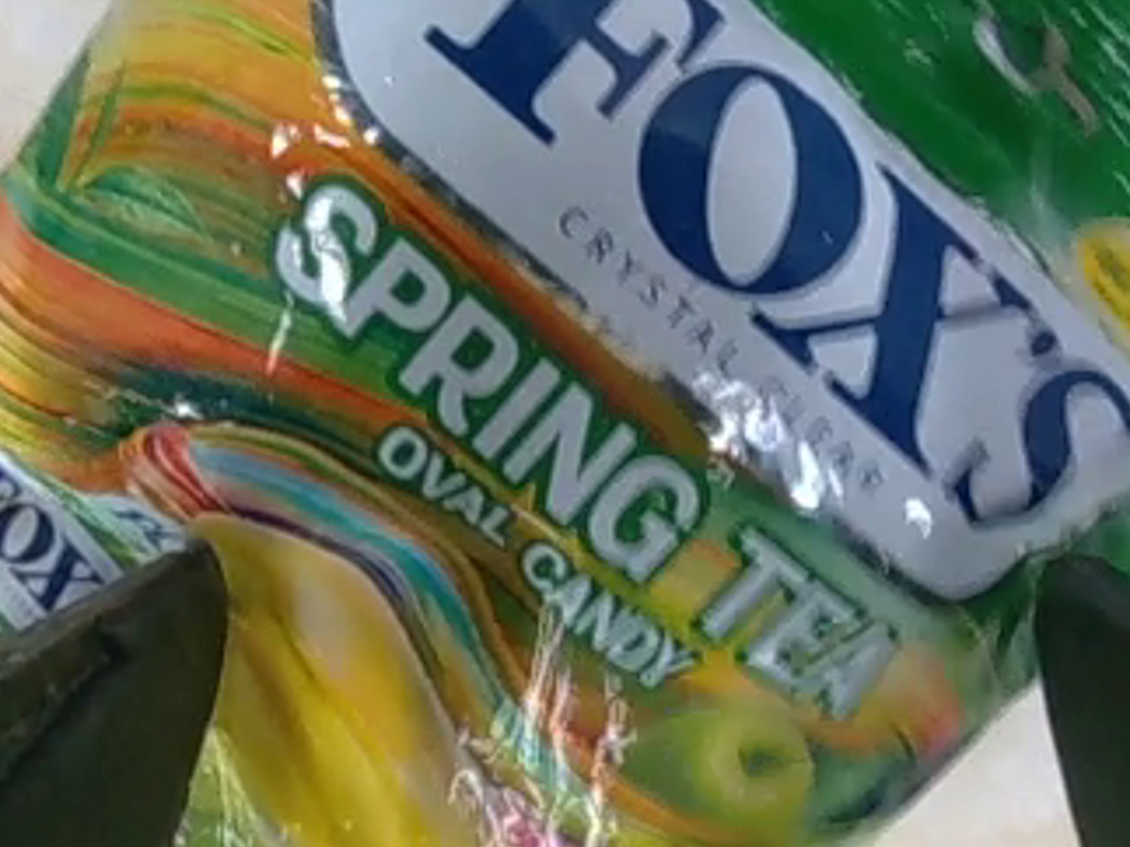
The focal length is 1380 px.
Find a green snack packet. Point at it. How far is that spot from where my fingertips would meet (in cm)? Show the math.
Where the fingertips would meet: at (630, 569), depth ≈ 14.9 cm
Green snack packet: at (666, 404), depth ≈ 12.6 cm
Ahead = object depth − fingertip depth = 12.6 − 14.9 = -2.3 cm
Right of the fingertips ≈ 0.4 cm
Down from the fingertips ≈ -1.8 cm
Distance = √(ahead² + right² + down²) = √((-2.3)² + 0.4² + (-1.8)²) = 2.9 cm
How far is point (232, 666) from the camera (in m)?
0.139
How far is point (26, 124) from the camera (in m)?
0.152
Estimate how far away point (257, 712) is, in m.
0.140
